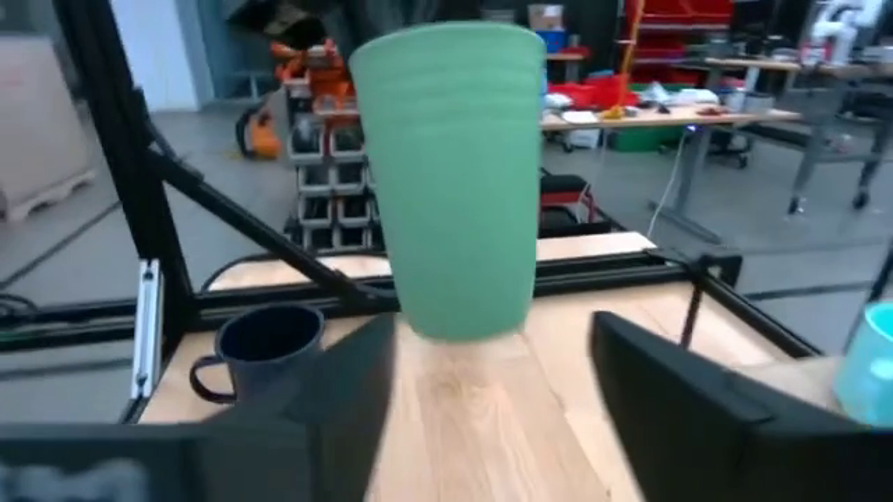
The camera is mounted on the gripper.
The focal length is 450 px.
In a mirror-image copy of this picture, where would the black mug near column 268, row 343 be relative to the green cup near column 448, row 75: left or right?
Right
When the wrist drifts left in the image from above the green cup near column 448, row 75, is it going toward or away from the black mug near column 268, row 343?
Toward
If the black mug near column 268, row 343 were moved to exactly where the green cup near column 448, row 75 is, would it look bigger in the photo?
Yes
